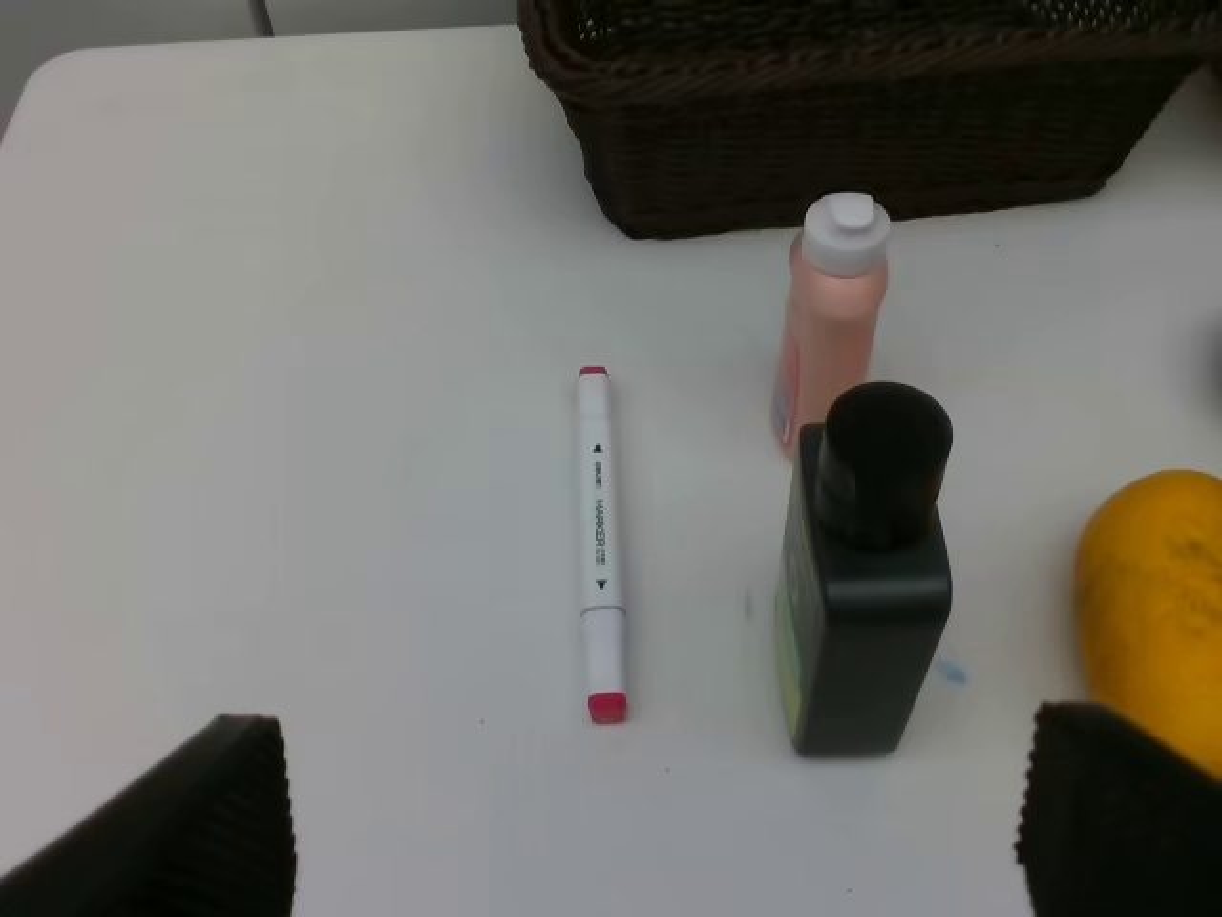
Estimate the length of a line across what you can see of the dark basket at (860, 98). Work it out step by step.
Actual size: about 24.9 cm
Edges: (568, 120), (1154, 120)
Size in pixels = 1154 - 568 = 586 px
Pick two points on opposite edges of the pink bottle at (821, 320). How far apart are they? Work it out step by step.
Actual size: about 3.1 cm
Edges: (786, 317), (875, 327)
Size in pixels = sqrt((875 - 786)^2 + (327 - 317)^2) = 90 px
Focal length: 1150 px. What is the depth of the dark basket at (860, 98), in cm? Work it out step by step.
Depth = focal length * actual size / size in pixels = 1150 * 24.9 / 586 = 48.9 cm
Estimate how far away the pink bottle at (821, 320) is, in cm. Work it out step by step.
Depth = focal length * actual size / size in pixels = 1150 * 3.1 / 90 = 39.6 cm
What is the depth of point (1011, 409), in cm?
46.9
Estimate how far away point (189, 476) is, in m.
0.455
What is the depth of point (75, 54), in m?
0.627
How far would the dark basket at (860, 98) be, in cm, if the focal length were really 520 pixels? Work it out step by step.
Depth = focal length * actual size / size in pixels = 520 * 24.9 / 586 = 22.1 cm
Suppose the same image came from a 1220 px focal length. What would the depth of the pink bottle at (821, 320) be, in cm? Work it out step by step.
Depth = focal length * actual size / size in pixels = 1220 * 3.1 / 90 = 42.0 cm
